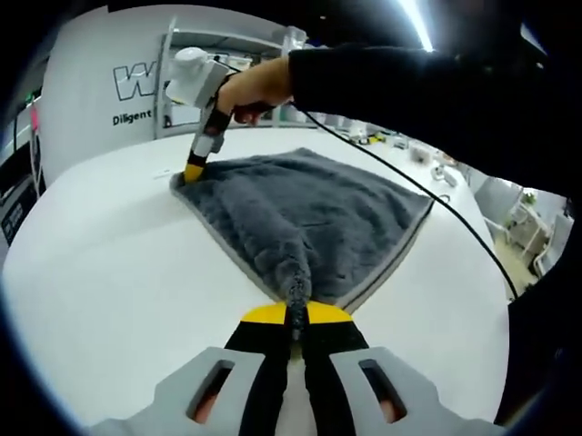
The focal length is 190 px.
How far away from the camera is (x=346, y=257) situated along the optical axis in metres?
0.16

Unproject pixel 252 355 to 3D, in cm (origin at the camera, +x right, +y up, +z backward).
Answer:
(-1.6, -5.4, -6.0)

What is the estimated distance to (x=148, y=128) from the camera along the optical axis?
1.65m

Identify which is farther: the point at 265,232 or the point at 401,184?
the point at 401,184

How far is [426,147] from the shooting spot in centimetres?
86.5

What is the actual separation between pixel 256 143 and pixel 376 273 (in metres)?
0.62

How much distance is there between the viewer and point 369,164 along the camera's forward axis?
1.866ft

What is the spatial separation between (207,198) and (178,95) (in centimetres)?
14.3

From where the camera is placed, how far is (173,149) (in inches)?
20.54

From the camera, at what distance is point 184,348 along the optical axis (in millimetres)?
85

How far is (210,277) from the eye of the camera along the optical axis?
140mm

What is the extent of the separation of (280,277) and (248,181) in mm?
180

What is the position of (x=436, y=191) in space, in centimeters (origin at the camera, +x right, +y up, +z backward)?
(42.9, 8.2, -46.7)

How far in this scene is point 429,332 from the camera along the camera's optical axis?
106 mm

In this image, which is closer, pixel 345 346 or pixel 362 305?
pixel 345 346

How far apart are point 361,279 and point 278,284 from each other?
66 millimetres

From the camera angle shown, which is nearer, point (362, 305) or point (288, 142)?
point (362, 305)

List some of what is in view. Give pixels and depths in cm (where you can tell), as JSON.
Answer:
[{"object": "black cable", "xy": [427, 195]}, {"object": "towel", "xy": [305, 218], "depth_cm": 19.8}, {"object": "white table", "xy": [109, 272]}]
